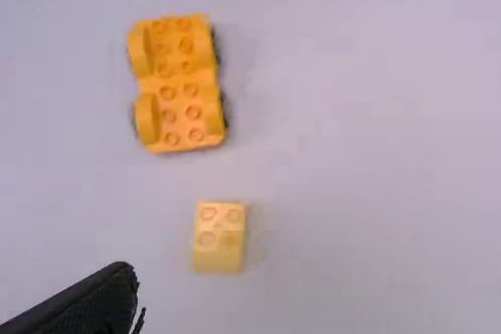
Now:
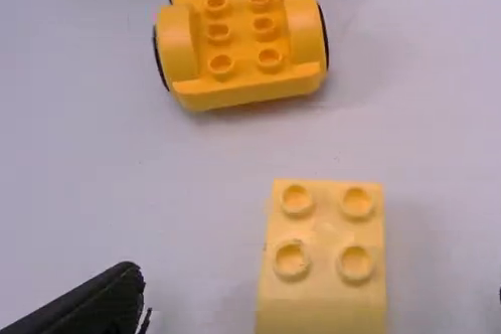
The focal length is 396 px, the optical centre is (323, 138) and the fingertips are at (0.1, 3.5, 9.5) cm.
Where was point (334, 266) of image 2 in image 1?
[222, 239]
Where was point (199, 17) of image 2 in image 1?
[155, 98]
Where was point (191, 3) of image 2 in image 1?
[150, 91]
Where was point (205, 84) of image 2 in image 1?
[162, 146]
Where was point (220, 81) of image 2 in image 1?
[170, 145]
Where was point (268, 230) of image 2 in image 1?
[195, 226]
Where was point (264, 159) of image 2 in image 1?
[195, 178]
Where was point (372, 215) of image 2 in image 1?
[239, 219]
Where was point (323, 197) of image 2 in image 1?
[219, 212]
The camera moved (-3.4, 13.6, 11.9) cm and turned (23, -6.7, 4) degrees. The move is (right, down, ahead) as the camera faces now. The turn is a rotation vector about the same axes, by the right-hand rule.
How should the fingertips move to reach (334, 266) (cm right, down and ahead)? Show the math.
Match in image 1: (222, 239)
Lens distortion: small
Without the rotation = (222, 239) rotated by (-23, 6.7, -4) degrees = (269, 441)
Shift in y = 441 − 266 = 175 px
Pixels from centre = 441 − 138 = 303 px
Depth = (focal length × move down − pixels from centre × move ahead) / shift = (396 × 13.6 − 303 × 11.9) / 175 = (5385.6 − 3605.7) / 175 = 1779.9 / 175 = 10.2 cm
Right of the camera = (x − centre x) × depth / focal length = (334 − 323) × 10.2 / 396 = 0.3 cm
Down from the camera = (y − centre y) × depth / focal length = (266 − 138) × 10.2 / 396 = 3.3 cm
Offset = (right, down, depth) − fingertips = (0.3, 3.3, 10.2) − (0.1, 3.5, 9.5) = (0.2, -0.2, 0.7) cm
Is that point where the fingertips would close? maybe
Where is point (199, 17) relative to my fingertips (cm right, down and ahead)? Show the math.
Match in image 1: (155, 98)
Lens distortion: small
Without the rotation = (155, 98) rotated by (-23, 6.7, -4) degrees = (205, 270)
Shift in y = 270 − 17 = 253 px
Pixels from centre = 270 − 138 = 132 px
Depth = (focal length × move down − pixels from centre × move ahead) / shift = (396 × 13.6 − 132 × 11.9) / 253 = (5385.6 − 1570.8) / 253 = 3814.8 / 253 = 15.1 cm
Right of the camera = (x − centre x) × depth / focal length = (199 − 323) × 15.1 / 396 = -4.7 cm
Down from the camera = (y − centre y) × depth / focal length = (17 − 138) × 15.1 / 396 = -4.6 cm
Offset = (right, down, depth) − fingertips = (-4.7, -4.6, 15.1) − (0.1, 3.5, 9.5) = (-4.8, -8.1, 5.6) cm
Is that point where the fingertips would close? no
